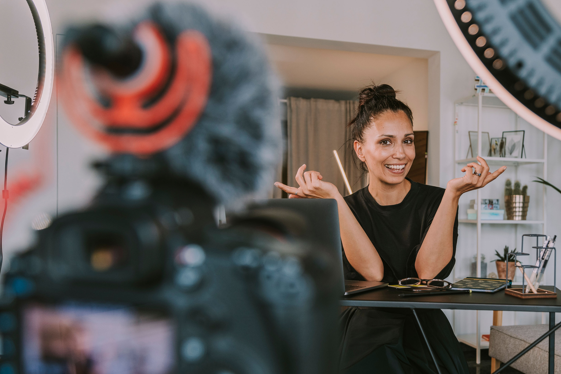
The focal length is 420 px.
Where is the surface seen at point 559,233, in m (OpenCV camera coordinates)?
(2.08, 0.35, 3.19)

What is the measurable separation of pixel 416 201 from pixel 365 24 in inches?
66.1

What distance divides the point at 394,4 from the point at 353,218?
2102mm

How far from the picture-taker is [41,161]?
2.32 metres

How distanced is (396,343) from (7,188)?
162 centimetres

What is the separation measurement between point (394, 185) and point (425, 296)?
0.62 meters

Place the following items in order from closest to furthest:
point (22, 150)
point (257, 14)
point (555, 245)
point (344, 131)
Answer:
point (22, 150), point (257, 14), point (555, 245), point (344, 131)

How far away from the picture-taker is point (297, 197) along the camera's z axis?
1.00 m

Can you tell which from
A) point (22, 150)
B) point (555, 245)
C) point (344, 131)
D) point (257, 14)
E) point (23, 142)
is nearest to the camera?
point (23, 142)

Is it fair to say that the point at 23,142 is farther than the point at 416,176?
No

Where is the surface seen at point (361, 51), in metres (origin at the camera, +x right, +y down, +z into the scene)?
(0.58, -0.97, 2.97)

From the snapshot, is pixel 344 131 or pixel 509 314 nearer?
pixel 509 314

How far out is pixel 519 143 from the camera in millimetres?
2963

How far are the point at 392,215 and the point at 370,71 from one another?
10.1ft

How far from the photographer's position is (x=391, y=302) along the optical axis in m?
1.04

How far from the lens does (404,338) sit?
1.31 metres

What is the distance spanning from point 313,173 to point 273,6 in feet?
6.66

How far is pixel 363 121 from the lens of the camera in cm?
169

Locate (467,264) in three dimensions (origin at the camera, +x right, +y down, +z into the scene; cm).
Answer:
(135, 55, 305)

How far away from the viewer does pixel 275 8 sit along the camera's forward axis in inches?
105

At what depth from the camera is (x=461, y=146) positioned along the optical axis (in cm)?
305

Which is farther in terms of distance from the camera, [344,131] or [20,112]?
[344,131]

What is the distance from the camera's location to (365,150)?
1668 millimetres
